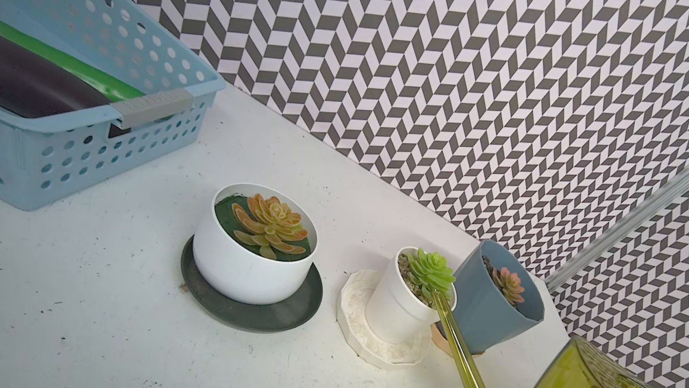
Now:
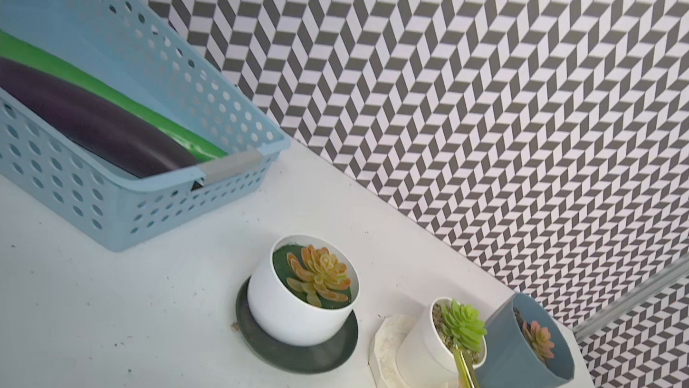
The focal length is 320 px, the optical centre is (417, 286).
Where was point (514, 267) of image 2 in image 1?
[485, 221]
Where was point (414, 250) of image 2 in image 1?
[379, 206]
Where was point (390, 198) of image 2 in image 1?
[350, 151]
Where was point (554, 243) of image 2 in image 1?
[522, 194]
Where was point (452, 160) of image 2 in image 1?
[412, 106]
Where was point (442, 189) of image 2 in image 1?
[404, 139]
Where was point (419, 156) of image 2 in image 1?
[376, 102]
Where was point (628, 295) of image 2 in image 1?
[597, 242]
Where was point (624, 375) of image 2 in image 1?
[594, 319]
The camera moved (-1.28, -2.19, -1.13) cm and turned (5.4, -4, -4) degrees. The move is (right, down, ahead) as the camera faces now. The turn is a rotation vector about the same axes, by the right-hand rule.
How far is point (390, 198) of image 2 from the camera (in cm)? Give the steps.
Match in image 1: (350, 151)
Lens distortion: small, but non-square pixels can throw off triangulation
Depth by eye ≈ 68.0 cm
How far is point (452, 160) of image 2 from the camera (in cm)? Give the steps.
Match in image 1: (412, 106)
Lens distortion: small, but non-square pixels can throw off triangulation
Depth by eye ≈ 63.7 cm
